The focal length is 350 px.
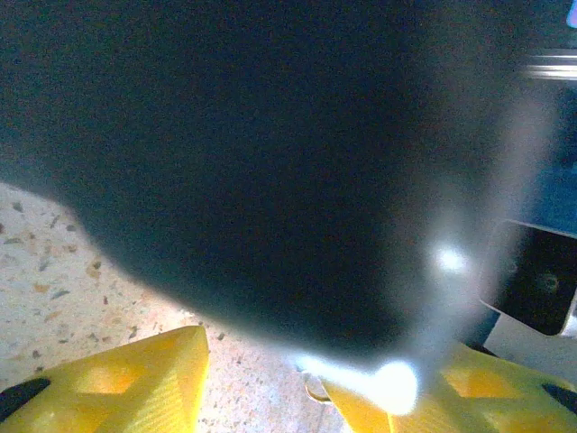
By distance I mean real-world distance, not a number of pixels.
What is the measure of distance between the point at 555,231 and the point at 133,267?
161 millimetres

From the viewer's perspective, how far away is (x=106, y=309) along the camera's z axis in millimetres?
88

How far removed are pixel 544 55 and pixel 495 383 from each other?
78.0 centimetres

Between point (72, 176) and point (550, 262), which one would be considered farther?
point (550, 262)

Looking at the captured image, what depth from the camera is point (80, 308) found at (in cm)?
8.2

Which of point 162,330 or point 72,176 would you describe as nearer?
point 72,176

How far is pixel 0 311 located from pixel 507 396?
96 mm

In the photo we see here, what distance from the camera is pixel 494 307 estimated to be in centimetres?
16.1

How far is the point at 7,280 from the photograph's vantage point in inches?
2.63

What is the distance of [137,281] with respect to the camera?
0.311 ft

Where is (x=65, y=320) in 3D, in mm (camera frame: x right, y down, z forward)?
(-51, 24, 79)

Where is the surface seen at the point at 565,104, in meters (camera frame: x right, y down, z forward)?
(0.506, -0.204, 0.633)

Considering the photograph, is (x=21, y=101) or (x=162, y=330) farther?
(x=162, y=330)

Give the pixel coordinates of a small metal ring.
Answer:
[316,390]

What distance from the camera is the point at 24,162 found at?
65mm

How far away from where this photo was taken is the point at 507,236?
0.160 meters

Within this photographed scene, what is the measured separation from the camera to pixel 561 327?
13.5 centimetres
